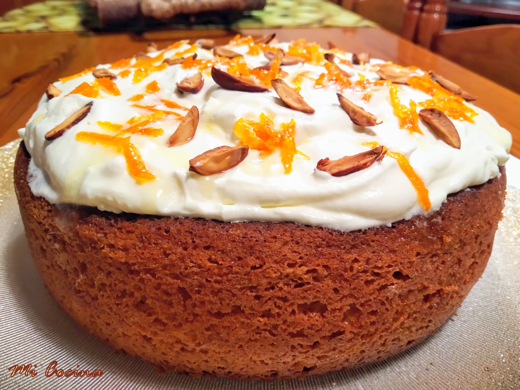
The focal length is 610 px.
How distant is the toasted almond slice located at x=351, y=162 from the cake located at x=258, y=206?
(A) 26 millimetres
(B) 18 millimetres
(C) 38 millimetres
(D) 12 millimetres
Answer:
C
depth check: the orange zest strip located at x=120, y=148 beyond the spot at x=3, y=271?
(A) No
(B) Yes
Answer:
A
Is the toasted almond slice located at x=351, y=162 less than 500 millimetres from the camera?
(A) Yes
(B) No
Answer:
A
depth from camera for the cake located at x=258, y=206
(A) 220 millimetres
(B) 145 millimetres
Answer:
A
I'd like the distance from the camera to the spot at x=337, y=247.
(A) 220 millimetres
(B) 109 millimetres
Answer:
A
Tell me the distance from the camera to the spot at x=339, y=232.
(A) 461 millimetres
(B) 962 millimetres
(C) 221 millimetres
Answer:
C
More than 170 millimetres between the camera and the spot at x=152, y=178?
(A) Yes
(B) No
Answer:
A
